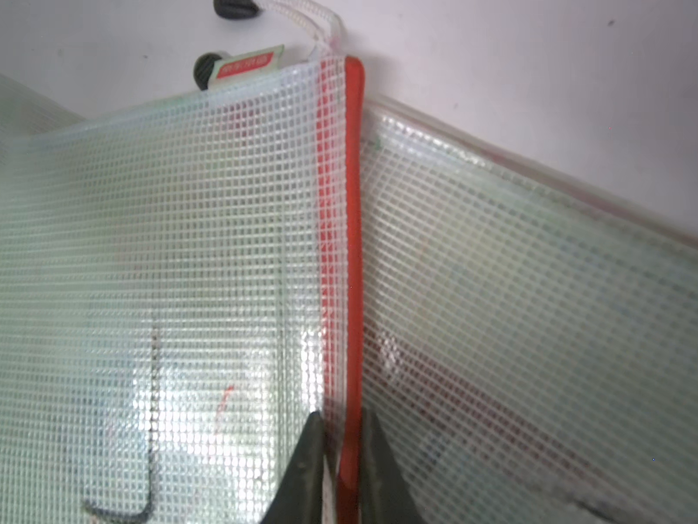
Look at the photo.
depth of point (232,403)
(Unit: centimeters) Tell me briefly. About 9.8 centimeters from the camera.
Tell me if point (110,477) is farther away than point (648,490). Yes
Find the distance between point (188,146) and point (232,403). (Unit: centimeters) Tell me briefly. Close to 9.3 centimeters.
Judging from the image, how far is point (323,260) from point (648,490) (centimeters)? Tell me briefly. Roughly 10.5 centimeters.
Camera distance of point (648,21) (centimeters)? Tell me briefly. Approximately 9.5 centimeters.
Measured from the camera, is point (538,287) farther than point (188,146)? No
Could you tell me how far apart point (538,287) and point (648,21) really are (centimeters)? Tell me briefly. I get 8.5 centimeters.
